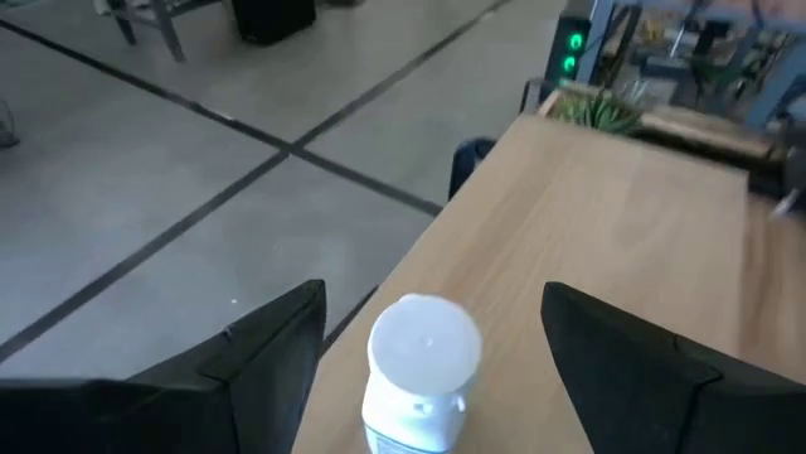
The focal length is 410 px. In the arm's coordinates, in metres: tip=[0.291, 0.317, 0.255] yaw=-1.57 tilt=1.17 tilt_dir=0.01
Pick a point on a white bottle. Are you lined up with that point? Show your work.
White bottle: at (420, 373)
Where the gripper would land if lowered straight down: (438, 368)
Error right in the image ≈ -0.006 m
Error up in the image ≈ -0.002 m
Image right, in the arm's axes = (cos(yaw), sin(yaw)) = (cos(-1.57), sin(-1.57)) = (0.001, -1.000)
Image up, in the arm's axes = (-sin(yaw), cos(yaw)) = (1.000, 0.001)
Move = error right · image right + error up · image up = -0.006 · (0.001, -1.000) + (-0.002) · (1.000, 0.001) = (-0.002, 0.006) m
New position = tip + move = (0.291, 0.317) + (-0.002, 0.006) = (0.289, 0.323) m
Distance to move = √((-0.002)² + 0.006²) = 0.006 m
Lined up (within 0.02 m)? 0.006 < 0.02, so yes
